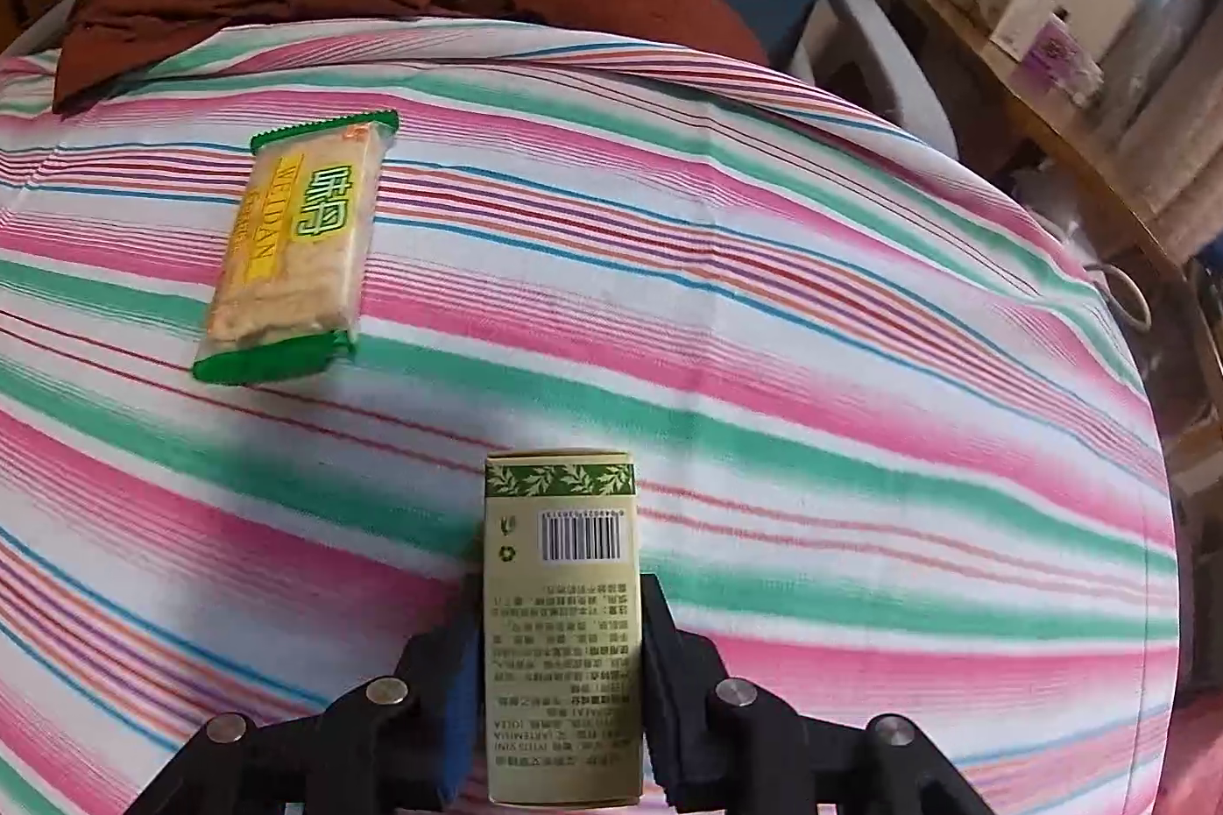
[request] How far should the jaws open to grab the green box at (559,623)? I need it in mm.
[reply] Approx. 31 millimetres
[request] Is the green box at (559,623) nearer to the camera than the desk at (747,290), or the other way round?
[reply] The green box
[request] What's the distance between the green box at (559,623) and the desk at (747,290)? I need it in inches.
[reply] Approx. 5.0 inches
